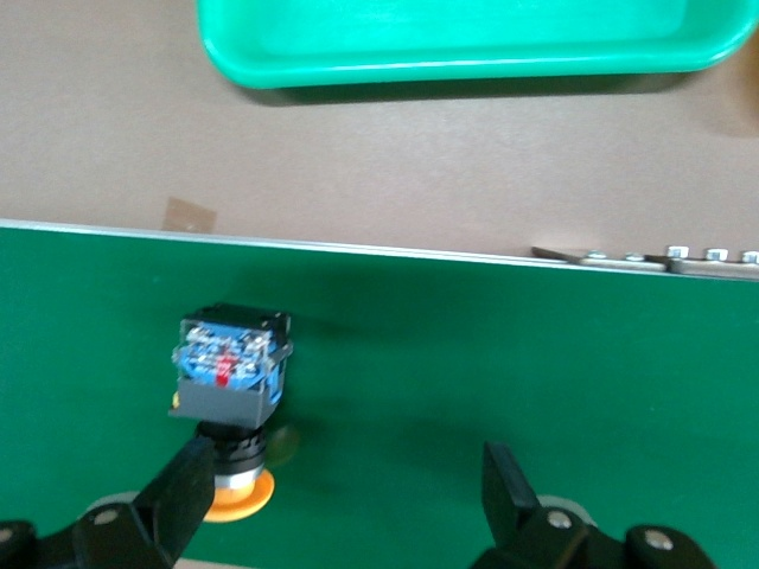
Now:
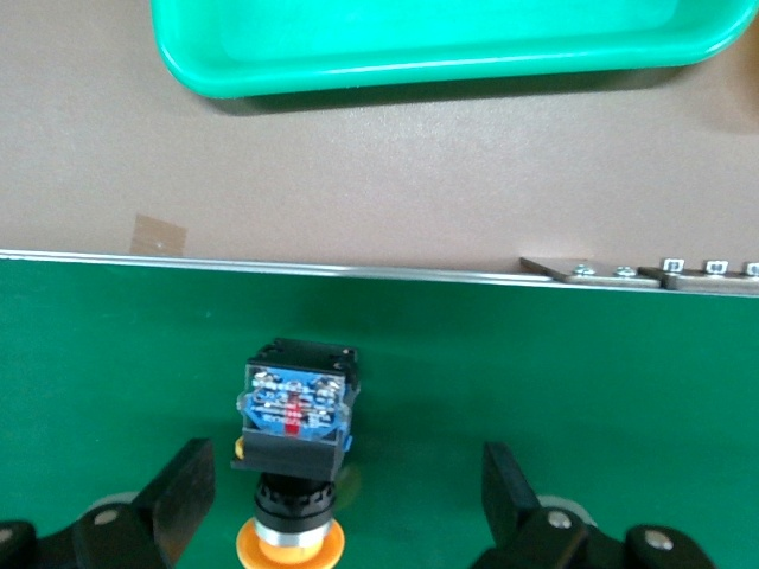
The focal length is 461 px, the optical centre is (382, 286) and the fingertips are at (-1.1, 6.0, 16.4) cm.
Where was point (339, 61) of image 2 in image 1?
[369, 57]
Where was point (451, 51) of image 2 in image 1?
[474, 52]
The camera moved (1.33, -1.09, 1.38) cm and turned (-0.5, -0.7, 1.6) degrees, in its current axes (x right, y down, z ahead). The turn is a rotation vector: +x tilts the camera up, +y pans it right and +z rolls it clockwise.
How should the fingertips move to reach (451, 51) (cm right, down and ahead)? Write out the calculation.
Match in image 1: (474, 52)
Lens distortion: small
With the camera's turn undone = (474, 52) rotated by (0.5, 0.7, -1.6) degrees = (474, 44)
Shift in x = 474 − 451 = 23 px
Pixels from centre = 474 − 382 = 92 px
Depth = (focal length × move right − pixels from centre × move ahead) / shift = (461 × 1.33 − 92 × 1.38) / 23 = (613.13 − 126.96) / 23 = 486.17 / 23 = 21.1 cm
Right of the camera = (x − centre x) × depth / focal length = (451 − 382) × 21.1 / 461 = 3.2 cm
Down from the camera = (y − centre y) × depth / focal length = (51 − 286) × 21.1 / 461 = -10.8 cm
Offset = (right, down, depth) − fingertips = (3.2, -10.8, 21.1) − (-1.1, 6.0, 16.4) = (4.3, -16.8, 4.7) cm
Between the fingers? no
